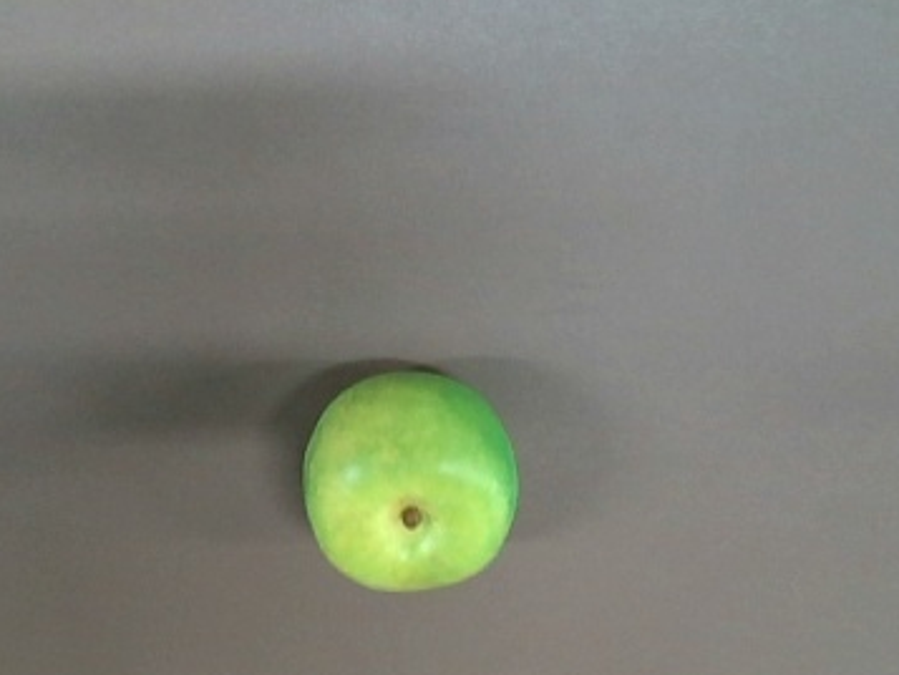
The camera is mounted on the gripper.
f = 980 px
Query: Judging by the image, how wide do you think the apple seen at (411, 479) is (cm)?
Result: My estimate is 8.0 cm.
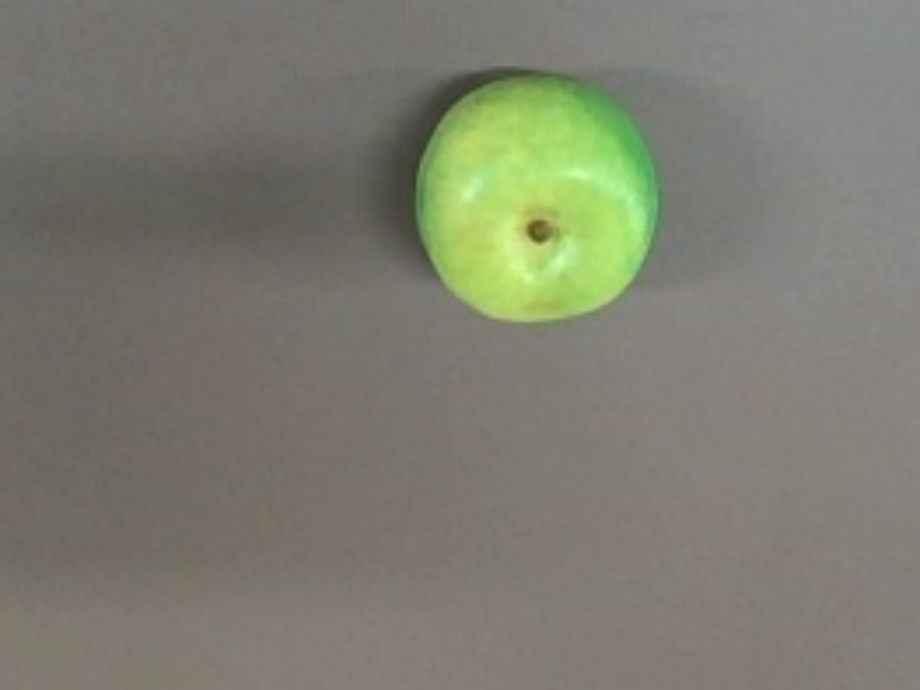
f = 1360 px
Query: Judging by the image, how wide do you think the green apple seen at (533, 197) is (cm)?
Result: My estimate is 7.9 cm.
